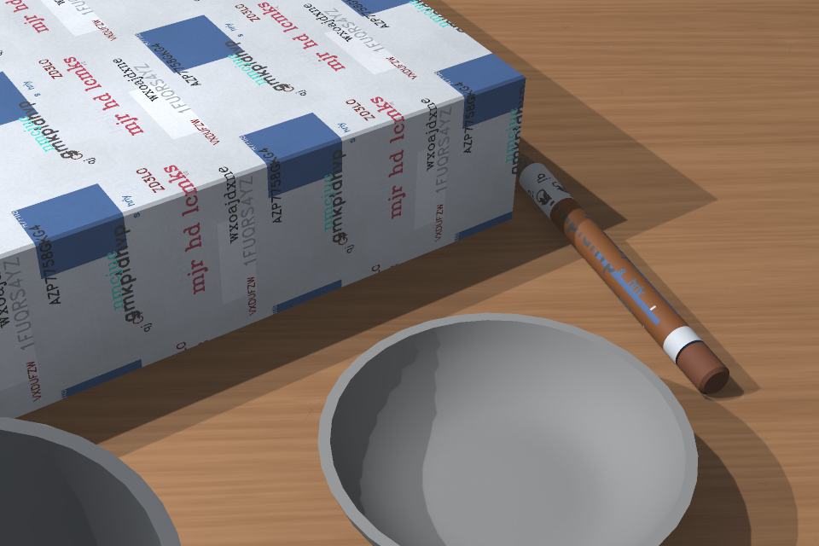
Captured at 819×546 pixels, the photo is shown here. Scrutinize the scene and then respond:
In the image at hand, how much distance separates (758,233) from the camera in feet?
1.469

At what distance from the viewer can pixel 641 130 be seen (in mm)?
493

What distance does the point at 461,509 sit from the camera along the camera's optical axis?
0.348 m

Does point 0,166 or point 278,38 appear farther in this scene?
point 278,38

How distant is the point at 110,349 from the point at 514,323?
11.0 cm

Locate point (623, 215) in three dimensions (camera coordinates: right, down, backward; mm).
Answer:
(70, -19, -453)

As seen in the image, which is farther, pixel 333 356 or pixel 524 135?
pixel 524 135

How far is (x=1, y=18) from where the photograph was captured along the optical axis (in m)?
0.430

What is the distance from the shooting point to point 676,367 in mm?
397

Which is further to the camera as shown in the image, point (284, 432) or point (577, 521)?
point (284, 432)

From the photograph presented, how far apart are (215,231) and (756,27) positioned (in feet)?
0.900

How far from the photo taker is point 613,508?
0.348 metres

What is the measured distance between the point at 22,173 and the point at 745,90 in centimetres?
27.5

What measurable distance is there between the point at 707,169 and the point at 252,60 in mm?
163

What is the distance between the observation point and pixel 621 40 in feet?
1.777

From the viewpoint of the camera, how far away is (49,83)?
0.402 m

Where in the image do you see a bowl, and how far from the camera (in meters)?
[506, 438], 0.368 meters

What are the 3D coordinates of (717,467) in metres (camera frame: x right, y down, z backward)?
(0.082, 0.052, -0.367)
